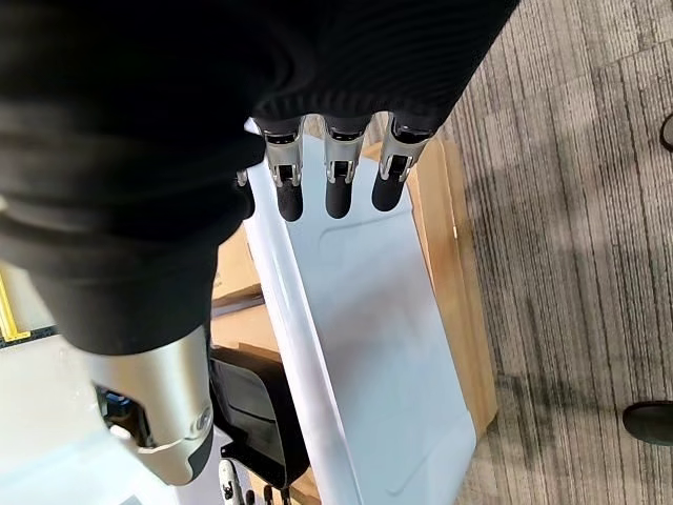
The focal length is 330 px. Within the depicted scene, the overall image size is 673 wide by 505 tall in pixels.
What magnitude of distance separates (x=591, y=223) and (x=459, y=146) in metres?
0.226

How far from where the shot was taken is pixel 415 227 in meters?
0.413

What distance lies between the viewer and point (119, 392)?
77 millimetres

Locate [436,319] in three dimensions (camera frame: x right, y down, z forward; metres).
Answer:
(0.149, 0.063, 0.419)

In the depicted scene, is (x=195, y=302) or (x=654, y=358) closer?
(x=195, y=302)

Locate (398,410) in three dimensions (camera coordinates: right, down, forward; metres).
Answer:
(0.070, 0.126, 0.297)

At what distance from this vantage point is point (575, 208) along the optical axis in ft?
1.568

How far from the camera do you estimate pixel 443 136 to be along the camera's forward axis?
569mm

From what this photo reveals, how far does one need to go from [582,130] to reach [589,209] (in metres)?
0.111

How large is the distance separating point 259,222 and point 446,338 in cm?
33.3

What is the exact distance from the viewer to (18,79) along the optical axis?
4.2cm

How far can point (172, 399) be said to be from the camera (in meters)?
0.083

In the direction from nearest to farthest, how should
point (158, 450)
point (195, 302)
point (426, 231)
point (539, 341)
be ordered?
point (195, 302), point (158, 450), point (426, 231), point (539, 341)

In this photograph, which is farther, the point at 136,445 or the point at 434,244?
the point at 434,244

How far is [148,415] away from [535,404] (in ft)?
2.136

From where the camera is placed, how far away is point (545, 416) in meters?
0.550

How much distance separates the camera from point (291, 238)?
8.56 inches

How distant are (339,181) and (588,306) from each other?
51.6cm

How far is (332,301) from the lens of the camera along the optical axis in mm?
245

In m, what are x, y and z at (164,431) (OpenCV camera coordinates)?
(-0.041, 0.043, 0.088)

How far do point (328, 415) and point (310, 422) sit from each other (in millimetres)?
13

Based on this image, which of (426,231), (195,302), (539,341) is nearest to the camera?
(195,302)
